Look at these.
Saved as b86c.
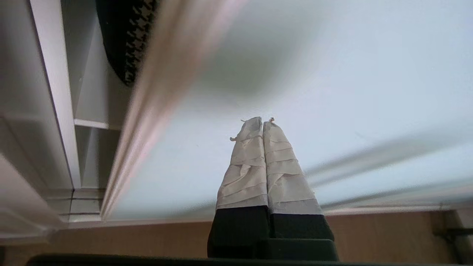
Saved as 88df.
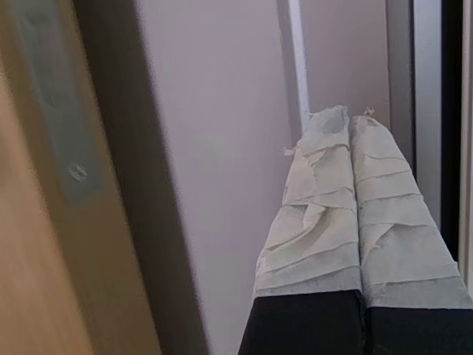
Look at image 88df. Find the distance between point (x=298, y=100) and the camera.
265 mm

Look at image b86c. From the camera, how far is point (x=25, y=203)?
378 mm

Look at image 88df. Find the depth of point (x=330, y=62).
250 mm

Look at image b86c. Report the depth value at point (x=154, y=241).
821 mm

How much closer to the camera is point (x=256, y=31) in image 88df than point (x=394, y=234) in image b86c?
1246 mm

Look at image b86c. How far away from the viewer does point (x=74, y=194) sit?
708 mm

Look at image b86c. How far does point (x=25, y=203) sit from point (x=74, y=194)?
368 mm

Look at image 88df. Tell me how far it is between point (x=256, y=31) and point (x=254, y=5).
13 mm

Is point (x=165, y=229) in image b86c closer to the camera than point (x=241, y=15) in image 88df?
No

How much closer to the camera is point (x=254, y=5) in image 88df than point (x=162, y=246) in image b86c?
578 mm

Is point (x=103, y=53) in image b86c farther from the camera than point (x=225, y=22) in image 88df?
Yes

